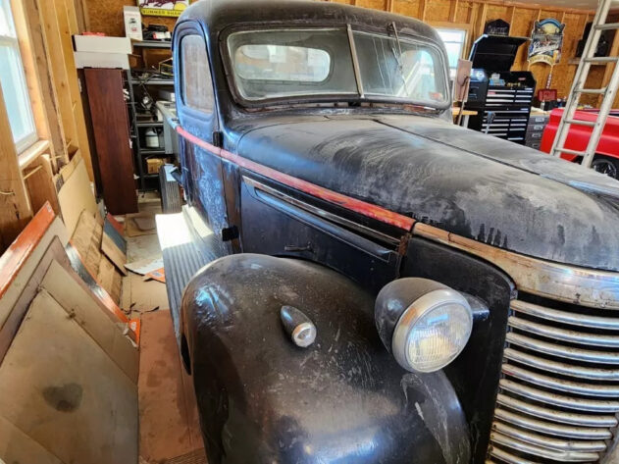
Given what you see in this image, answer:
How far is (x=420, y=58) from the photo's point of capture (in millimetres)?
2445

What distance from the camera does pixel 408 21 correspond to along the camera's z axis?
246 cm

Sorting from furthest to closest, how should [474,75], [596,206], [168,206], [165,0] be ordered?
1. [474,75]
2. [165,0]
3. [168,206]
4. [596,206]

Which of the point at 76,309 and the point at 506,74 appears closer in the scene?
the point at 76,309

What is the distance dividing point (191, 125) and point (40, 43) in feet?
5.31

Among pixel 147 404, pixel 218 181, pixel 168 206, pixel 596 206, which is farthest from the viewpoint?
pixel 168 206

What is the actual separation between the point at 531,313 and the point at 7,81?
11.9 ft

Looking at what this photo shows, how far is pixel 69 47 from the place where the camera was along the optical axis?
14.6 ft

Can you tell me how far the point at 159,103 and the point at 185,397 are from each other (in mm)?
4845

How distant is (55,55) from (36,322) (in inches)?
118

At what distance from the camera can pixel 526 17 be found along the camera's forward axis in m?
10.4

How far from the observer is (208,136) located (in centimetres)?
239

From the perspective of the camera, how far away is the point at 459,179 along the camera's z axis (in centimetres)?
123

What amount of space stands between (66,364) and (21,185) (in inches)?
39.3

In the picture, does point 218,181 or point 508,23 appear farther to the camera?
point 508,23

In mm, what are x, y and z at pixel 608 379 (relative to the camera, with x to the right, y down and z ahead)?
(769, 378, 1098)

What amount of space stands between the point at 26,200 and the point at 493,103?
8810mm

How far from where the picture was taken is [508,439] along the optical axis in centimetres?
115

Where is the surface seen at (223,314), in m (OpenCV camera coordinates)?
(-0.25, 0.24, 1.21)

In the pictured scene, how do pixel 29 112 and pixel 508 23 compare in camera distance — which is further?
pixel 508 23

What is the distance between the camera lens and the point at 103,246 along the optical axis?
3748 mm

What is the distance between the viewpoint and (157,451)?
171 cm

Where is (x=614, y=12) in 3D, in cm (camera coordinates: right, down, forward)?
(759, -547, 1064)
